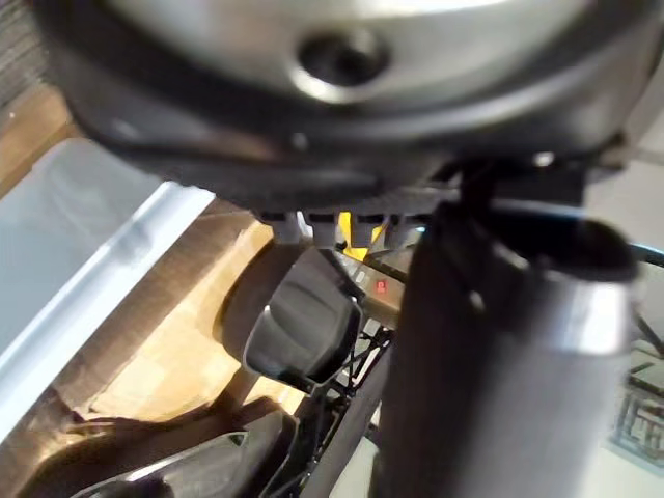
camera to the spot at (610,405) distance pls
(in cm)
4.7
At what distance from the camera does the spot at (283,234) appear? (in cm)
12.6
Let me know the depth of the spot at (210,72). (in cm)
4.5
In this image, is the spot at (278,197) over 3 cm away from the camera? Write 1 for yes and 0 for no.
1
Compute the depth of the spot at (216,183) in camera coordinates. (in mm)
64
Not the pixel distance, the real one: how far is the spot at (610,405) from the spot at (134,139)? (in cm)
8.8
